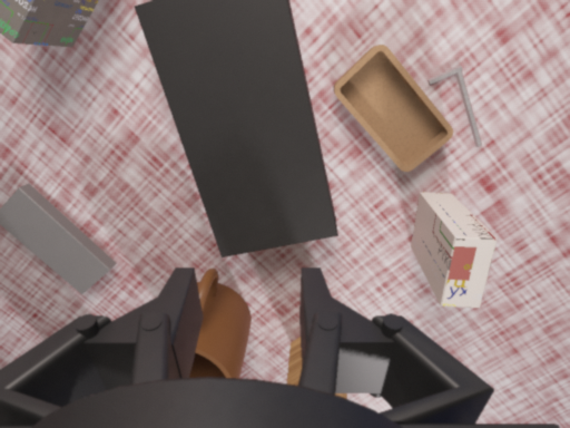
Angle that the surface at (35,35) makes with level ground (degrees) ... 90
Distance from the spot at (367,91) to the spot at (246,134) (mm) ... 105
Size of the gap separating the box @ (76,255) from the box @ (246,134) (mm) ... 128
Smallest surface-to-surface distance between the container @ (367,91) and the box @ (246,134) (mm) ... 19
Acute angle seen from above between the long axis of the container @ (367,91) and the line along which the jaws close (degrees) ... 46
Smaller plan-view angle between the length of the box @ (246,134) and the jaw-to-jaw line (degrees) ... 76
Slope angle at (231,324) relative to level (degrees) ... 89
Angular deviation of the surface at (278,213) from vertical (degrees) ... 90
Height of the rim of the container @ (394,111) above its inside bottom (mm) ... 15
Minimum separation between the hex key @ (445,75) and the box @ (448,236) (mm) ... 44
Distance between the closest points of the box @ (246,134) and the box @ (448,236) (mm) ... 72
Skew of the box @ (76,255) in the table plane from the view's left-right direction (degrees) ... 49
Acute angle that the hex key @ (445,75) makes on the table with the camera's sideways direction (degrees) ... 65
